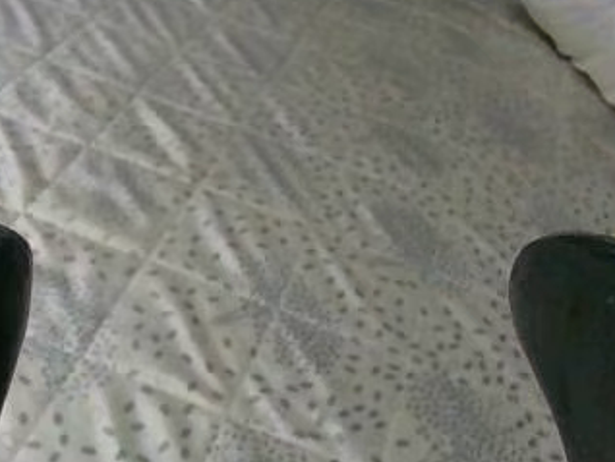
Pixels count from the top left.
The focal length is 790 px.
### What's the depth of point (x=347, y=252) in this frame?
~62.3 cm

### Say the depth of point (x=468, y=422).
~53.4 cm

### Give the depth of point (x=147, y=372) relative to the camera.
~48.9 cm

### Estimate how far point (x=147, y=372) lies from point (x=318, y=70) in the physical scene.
~43.5 cm

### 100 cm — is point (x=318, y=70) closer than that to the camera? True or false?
true

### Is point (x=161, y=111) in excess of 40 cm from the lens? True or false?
true

